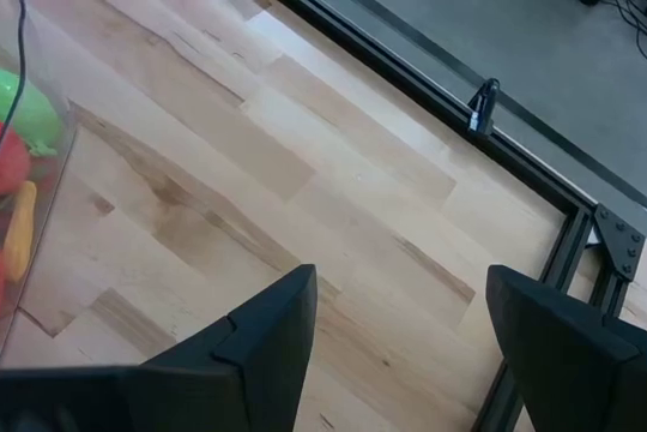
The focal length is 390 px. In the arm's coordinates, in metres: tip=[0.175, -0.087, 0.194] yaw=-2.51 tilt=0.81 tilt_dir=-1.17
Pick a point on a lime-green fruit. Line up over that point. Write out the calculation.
Lime-green fruit: at (37, 125)
Spot straight below the gripper: (326, 347)
Offset right in the image ≈ -0.232 m
Offset up in the image ≈ 0.155 m
Image right, in the arm's axes = (cos(yaw), sin(yaw)) = (cos(-2.51), sin(-2.51)) = (-0.807, -0.590)
Image up, in the arm's axes = (-sin(yaw), cos(yaw)) = (0.590, -0.807)
Move = offset right × image right + offset up × image up = -0.232 × (-0.807, -0.590) + 0.155 × (0.590, -0.807) = (0.279, 0.012) m
New position = tip + move = (0.175, -0.087) + (0.279, 0.012) = (0.454, -0.075) m
Distance to move = √(0.279² + 0.012²) = 0.279 m
Lined up already (within 0.02 m)? 0.279 ≥ 0.02, so no
